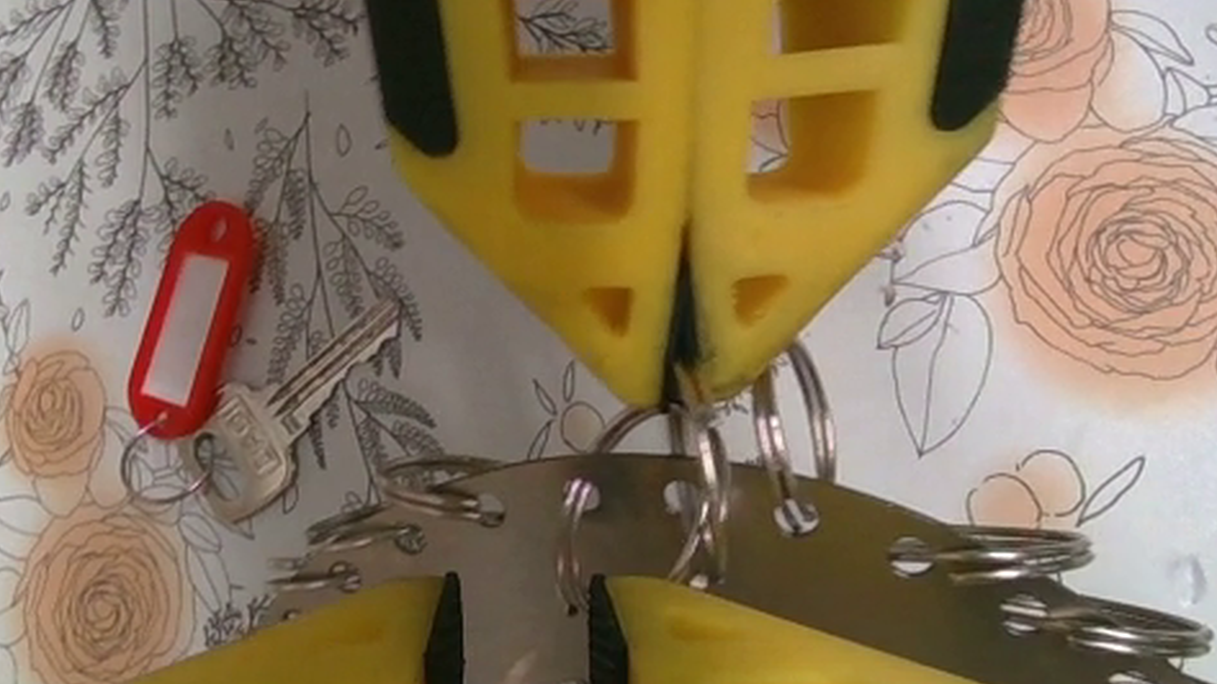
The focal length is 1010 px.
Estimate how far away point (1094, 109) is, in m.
0.158
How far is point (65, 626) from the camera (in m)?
0.199
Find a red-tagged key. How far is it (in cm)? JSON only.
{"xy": [171, 384], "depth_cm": 19.9}
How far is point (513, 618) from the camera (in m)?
0.111
